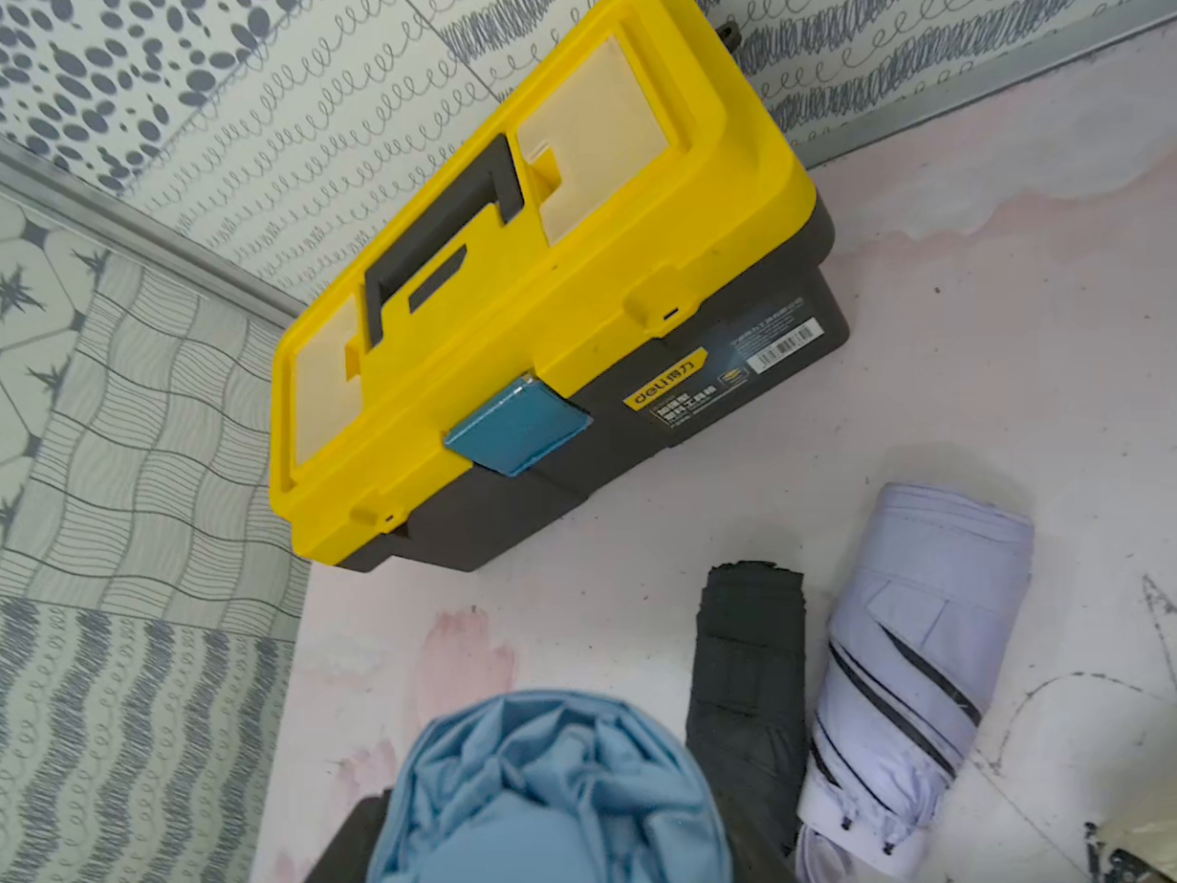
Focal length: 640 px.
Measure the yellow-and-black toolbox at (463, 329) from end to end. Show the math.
True size ≈ 33.9 cm
Edges: (272, 448), (781, 133)
Size in pixels = √((781 - 272)² + (448 - 133)²) = 599 px
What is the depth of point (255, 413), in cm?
73.4
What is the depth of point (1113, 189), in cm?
32.4
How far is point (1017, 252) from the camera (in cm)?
34.3
